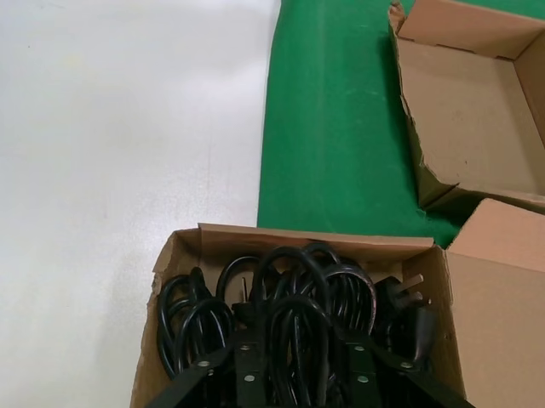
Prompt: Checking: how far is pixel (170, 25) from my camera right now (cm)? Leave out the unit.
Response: 37.8

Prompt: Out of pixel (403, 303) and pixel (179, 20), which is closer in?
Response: pixel (403, 303)

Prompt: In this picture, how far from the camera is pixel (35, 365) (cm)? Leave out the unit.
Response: 22.9

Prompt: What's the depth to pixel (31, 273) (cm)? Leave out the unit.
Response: 25.2

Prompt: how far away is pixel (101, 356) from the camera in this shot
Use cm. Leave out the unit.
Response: 23.8

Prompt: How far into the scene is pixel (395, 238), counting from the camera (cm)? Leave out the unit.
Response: 25.1

